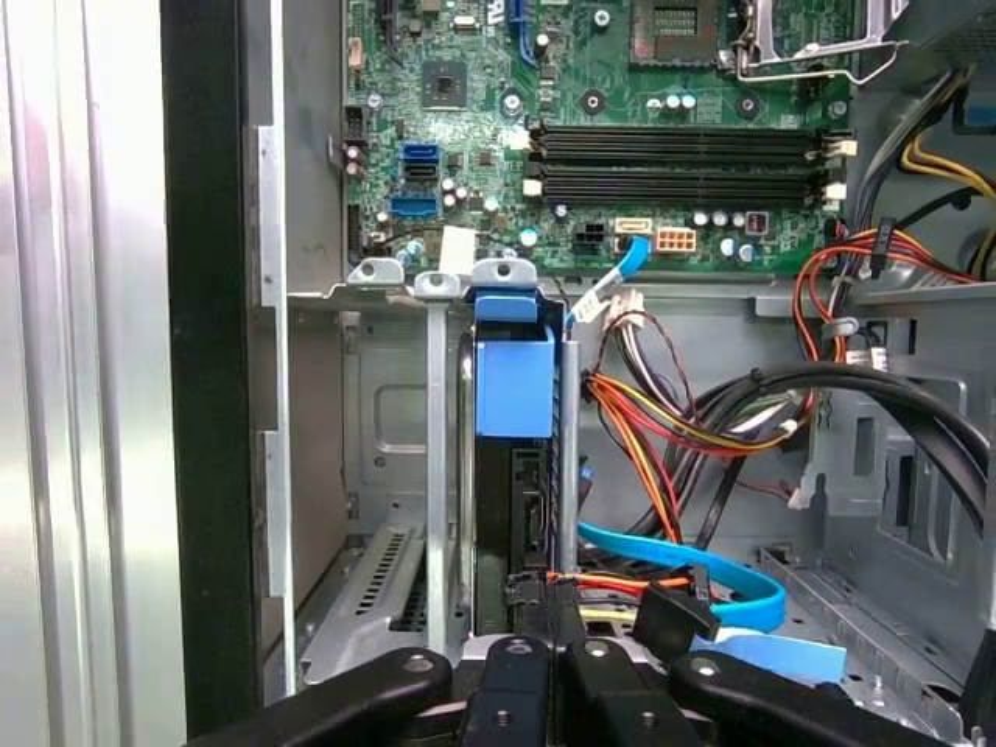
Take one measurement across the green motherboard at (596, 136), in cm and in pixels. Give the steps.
Actual size ≈ 22.7 cm
Edge pixels: (346, 136), (820, 136)
Size in pixels = 820 − 346 = 474 px
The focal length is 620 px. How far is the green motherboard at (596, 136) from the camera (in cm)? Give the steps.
Depth = focal length × actual size / size in pixels = 620 × 22.7 / 474 = 29.7 cm
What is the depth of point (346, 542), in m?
0.314
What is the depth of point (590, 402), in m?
0.291
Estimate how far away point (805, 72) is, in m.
0.290
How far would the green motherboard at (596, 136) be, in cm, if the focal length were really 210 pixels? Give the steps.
Depth = focal length × actual size / size in pixels = 210 × 22.7 / 474 = 10.1 cm
